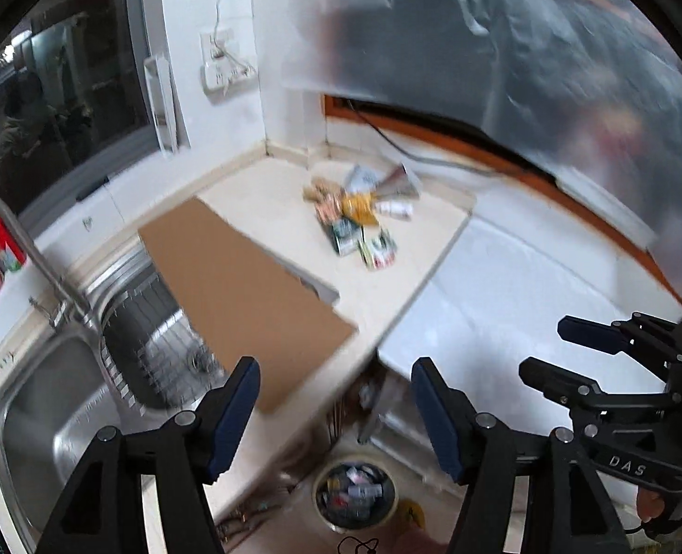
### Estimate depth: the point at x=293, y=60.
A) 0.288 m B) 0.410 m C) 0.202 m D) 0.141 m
B) 0.410 m

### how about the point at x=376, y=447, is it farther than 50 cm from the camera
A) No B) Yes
B) Yes

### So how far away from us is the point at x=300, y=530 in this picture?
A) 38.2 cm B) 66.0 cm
B) 66.0 cm

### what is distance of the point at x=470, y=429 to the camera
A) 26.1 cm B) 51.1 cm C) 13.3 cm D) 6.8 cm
D) 6.8 cm

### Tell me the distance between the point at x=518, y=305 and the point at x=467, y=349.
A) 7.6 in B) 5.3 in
B) 5.3 in

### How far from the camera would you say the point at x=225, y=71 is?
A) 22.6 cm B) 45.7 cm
B) 45.7 cm

